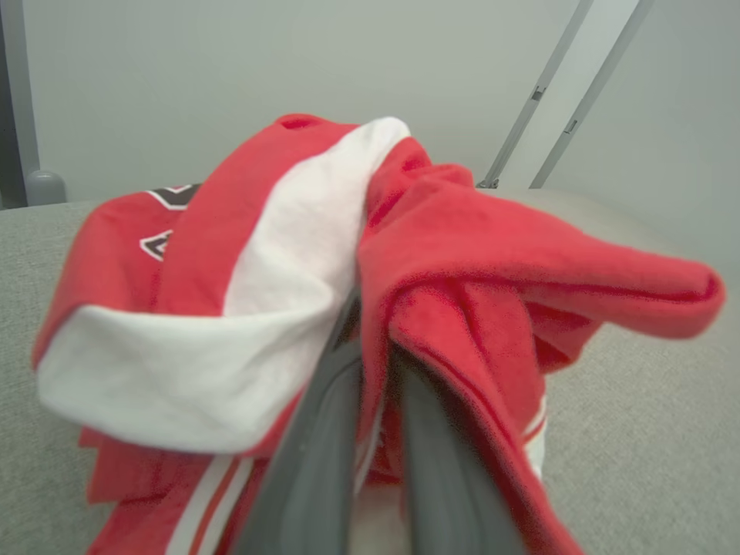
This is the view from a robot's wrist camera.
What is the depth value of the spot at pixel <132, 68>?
approximately 470 millimetres
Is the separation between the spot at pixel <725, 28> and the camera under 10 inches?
no
